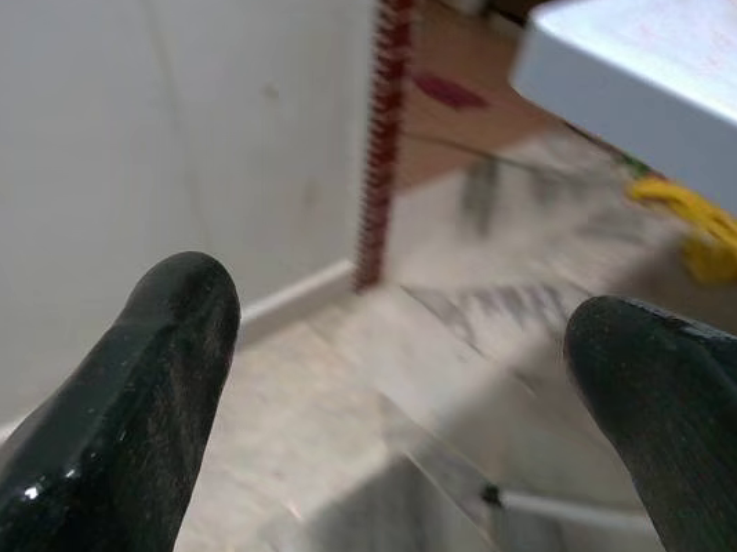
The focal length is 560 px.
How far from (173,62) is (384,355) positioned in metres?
0.593

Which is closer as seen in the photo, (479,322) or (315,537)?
(315,537)

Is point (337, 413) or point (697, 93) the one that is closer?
point (697, 93)

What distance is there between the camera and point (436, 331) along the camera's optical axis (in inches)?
41.01

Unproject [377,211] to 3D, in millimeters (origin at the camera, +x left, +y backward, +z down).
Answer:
(-14, -959, -111)

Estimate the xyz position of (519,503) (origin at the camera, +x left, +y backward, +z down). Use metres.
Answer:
(-0.223, -0.827, 0.336)

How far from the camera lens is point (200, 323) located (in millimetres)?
80

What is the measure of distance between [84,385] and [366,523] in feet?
2.757

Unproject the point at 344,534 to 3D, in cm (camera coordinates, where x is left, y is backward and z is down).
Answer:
(3.6, -81.3, 37.6)

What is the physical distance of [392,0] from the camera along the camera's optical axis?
0.712 m

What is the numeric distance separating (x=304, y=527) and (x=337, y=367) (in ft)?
0.873

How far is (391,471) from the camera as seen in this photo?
869 mm

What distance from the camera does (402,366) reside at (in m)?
0.988

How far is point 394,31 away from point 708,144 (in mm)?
564

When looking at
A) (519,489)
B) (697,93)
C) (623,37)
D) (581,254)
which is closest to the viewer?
(697,93)

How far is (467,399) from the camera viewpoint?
0.953m

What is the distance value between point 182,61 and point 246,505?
2.011 feet

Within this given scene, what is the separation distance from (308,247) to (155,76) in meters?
0.400

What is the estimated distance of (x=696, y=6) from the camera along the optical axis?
1.149 feet

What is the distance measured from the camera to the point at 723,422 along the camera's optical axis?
2.55 inches

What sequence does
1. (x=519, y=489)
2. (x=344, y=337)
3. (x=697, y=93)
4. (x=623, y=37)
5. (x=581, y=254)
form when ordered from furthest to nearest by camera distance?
1. (x=581, y=254)
2. (x=344, y=337)
3. (x=519, y=489)
4. (x=623, y=37)
5. (x=697, y=93)

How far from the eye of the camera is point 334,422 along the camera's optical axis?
35.84 inches

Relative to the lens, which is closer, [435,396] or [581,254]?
[435,396]
